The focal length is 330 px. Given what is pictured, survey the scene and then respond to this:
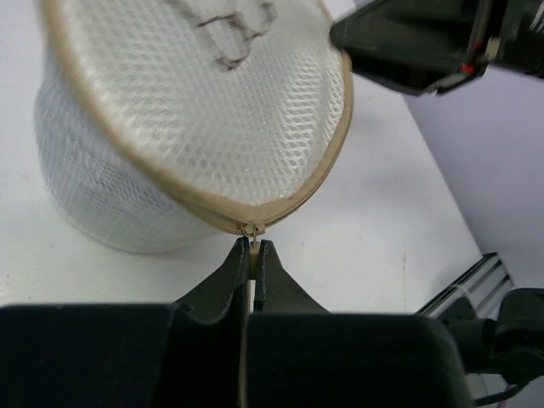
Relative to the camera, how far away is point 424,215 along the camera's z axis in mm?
543

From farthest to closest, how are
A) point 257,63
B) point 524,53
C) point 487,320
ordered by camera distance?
point 487,320 → point 524,53 → point 257,63

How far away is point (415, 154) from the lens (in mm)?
602

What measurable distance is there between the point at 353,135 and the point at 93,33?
43.4 centimetres

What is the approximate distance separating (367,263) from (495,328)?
0.152 meters

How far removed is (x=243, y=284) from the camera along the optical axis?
0.094 meters

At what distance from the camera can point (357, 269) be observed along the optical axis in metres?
0.408

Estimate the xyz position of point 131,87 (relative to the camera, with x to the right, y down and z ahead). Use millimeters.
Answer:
(-54, -46, 129)

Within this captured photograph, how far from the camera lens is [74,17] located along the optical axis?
0.399ft

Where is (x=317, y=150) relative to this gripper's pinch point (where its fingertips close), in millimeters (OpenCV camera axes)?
(30, -46, 21)

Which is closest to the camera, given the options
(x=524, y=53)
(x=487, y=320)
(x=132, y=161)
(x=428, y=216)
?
(x=132, y=161)

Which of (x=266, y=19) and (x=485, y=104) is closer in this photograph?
(x=266, y=19)

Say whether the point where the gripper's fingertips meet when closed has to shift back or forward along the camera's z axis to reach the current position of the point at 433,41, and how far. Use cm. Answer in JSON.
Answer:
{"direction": "forward", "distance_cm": 4.8}

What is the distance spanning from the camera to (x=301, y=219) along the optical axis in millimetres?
386

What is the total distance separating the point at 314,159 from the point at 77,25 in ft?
0.370

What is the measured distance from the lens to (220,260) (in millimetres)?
311

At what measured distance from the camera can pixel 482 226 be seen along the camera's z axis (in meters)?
0.637

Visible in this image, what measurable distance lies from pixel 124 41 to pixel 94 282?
18.4 cm

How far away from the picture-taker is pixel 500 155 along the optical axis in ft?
1.935

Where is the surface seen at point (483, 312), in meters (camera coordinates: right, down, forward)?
(0.342, 0.171, 0.529)

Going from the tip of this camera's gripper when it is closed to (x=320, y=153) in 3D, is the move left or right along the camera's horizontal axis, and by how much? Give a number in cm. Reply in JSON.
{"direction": "right", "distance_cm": 3.2}

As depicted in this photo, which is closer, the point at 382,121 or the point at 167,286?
the point at 167,286

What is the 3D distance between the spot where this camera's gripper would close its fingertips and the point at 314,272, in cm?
23.3

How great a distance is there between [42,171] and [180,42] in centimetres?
18.1

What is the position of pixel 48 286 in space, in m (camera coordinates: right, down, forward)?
(-0.155, 0.056, 0.230)

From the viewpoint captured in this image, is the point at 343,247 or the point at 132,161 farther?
the point at 343,247

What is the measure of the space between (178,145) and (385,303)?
1.194ft
